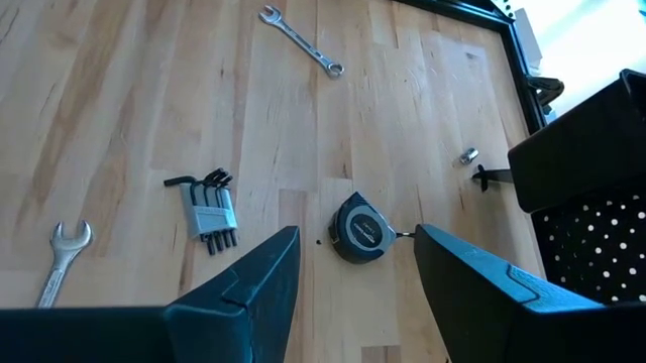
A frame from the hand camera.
Figure out the distance from the fingertips to the silver wrench at pixel (273,16). Use inches. Number only. 16.7
Figure out the distance from the fingertips to the tape measure. Use inches. Number only. 8.9
